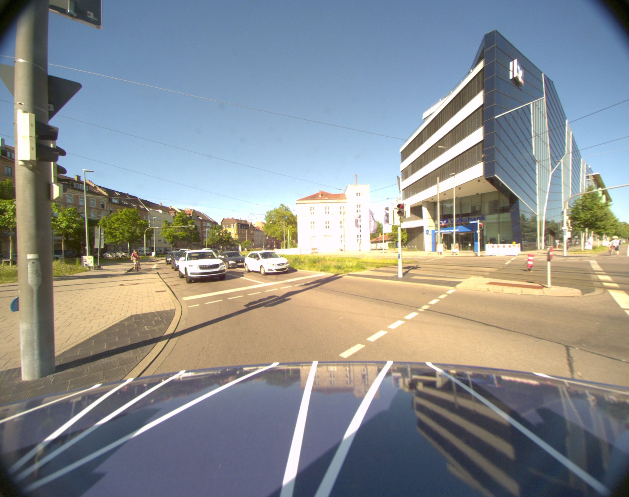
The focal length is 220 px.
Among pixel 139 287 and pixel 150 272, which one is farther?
pixel 150 272

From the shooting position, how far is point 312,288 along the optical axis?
29.1 ft

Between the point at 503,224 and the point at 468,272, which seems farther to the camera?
the point at 503,224

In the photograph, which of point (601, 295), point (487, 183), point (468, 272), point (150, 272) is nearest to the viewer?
point (601, 295)

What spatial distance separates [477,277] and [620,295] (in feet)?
12.6

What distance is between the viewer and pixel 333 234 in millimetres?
53751

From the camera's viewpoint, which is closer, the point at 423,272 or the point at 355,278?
the point at 355,278

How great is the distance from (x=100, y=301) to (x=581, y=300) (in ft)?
46.0

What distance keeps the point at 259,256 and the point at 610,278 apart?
15.8m

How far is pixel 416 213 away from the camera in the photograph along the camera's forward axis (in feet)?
132

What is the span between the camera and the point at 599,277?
349 inches

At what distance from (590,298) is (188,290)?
1341cm

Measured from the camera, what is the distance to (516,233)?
26923mm

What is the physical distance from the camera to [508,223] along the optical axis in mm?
32779

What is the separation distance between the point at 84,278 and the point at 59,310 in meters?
10.3

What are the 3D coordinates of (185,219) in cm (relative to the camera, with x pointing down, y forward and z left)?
(-905, 6407, 3788)

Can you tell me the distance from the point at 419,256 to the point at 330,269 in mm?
15229

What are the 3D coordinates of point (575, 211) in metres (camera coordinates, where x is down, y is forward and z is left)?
(-4.25, 24.17, -28.48)

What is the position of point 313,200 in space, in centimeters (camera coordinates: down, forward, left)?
(-1215, 5348, 44)

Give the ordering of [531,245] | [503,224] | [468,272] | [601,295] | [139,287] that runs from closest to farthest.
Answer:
[601,295] < [139,287] < [468,272] < [531,245] < [503,224]

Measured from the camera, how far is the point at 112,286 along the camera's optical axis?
10.5 metres

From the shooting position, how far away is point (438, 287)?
25.5ft

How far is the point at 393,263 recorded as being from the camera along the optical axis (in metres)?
16.2
